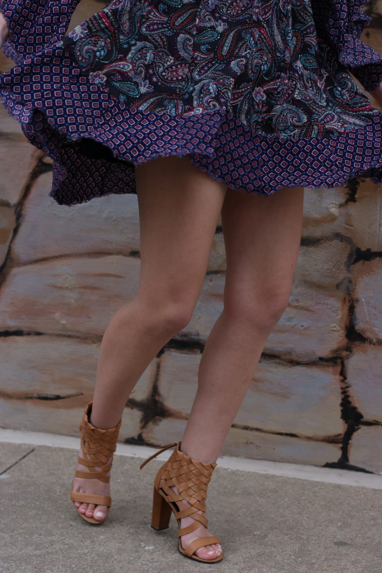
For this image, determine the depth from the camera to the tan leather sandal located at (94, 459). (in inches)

Roughly 74.0 inches from the viewpoint.

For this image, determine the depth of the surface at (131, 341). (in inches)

Roughly 68.9 inches from the viewpoint.

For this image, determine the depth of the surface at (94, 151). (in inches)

Roughly 67.5 inches from the viewpoint.

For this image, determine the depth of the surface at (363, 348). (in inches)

Roughly 88.3 inches from the viewpoint.

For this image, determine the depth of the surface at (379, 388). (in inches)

Roughly 88.0 inches from the viewpoint.

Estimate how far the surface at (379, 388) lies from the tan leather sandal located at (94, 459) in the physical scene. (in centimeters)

About 78.6 centimeters.

